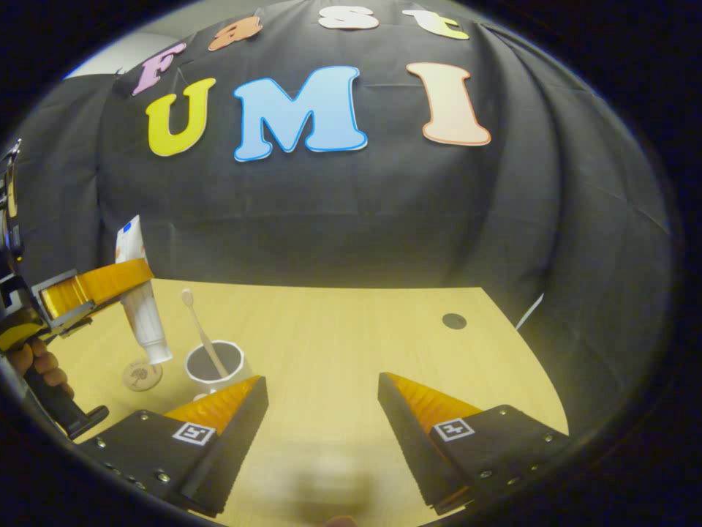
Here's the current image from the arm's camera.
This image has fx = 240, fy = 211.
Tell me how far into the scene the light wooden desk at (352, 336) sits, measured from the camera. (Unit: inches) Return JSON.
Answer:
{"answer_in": 16.3}
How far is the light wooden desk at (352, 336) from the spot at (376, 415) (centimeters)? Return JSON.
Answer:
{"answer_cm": 18.4}
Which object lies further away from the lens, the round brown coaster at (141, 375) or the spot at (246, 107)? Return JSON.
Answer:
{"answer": "spot at (246, 107)"}
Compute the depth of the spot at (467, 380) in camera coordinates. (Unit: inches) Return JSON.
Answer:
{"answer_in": 11.6}
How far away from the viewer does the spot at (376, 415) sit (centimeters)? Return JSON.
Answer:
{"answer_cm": 24.8}
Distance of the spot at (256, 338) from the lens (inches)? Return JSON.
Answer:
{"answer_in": 15.4}
